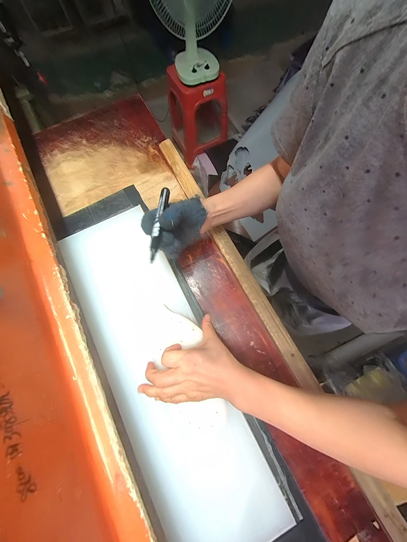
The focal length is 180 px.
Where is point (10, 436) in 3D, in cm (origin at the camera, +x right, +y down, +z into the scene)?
(-16.7, 14.4, 16.0)

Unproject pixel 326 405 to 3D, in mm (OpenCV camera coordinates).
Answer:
(141, 156, 213)

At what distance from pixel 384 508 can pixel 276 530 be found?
189 mm

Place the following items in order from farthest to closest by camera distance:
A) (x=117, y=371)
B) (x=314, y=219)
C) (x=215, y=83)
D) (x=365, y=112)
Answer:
(x=215, y=83)
(x=117, y=371)
(x=314, y=219)
(x=365, y=112)

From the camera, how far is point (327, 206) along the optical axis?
21.2 cm

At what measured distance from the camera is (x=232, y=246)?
1.326 feet

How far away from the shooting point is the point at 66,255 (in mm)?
401

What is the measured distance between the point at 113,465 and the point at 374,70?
1.563ft

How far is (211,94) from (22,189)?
1209 millimetres

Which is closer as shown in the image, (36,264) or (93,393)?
(93,393)

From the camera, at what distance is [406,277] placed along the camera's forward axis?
16.7 centimetres

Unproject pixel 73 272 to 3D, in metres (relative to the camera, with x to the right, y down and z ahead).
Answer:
(-0.294, 0.003, 0.416)

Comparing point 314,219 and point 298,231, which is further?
point 298,231

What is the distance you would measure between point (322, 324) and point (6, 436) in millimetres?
637

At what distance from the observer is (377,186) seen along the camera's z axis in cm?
16.2

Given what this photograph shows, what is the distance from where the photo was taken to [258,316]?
1.267ft

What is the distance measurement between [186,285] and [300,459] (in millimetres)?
379

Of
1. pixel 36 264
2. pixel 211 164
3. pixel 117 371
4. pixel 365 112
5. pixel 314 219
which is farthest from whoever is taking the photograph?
pixel 211 164

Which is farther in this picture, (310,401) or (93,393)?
(93,393)

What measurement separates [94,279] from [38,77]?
85.7cm

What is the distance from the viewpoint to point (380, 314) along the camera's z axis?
7.93 inches

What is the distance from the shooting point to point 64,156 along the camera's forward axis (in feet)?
1.65

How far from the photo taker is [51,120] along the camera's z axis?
71.3 centimetres
